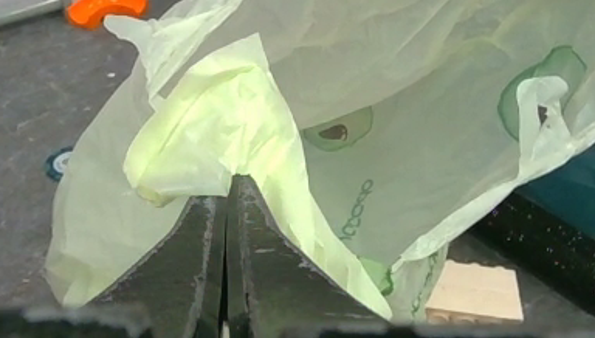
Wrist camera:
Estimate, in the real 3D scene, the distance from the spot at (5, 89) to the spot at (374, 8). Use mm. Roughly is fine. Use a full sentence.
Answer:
Going straight from the spot at (5, 89) to the spot at (374, 8) covers 476 millimetres.
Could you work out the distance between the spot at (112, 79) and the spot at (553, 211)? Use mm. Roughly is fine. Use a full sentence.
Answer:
A straight line from the spot at (112, 79) to the spot at (553, 211) would be 402 millimetres long.
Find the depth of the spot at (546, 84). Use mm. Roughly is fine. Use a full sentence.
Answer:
Measured from the camera, the spot at (546, 84) is 260 millimetres away.
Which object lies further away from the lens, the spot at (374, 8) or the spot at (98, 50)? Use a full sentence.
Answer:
Comparing the spot at (374, 8) with the spot at (98, 50), the object at greater depth is the spot at (98, 50).
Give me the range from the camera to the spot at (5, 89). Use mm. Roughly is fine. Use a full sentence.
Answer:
The spot at (5, 89) lies at roughly 609 millimetres from the camera.
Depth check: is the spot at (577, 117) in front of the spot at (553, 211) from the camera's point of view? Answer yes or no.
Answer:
Yes
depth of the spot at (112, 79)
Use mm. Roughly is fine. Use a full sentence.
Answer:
In camera coordinates, the spot at (112, 79) has a depth of 634 millimetres.
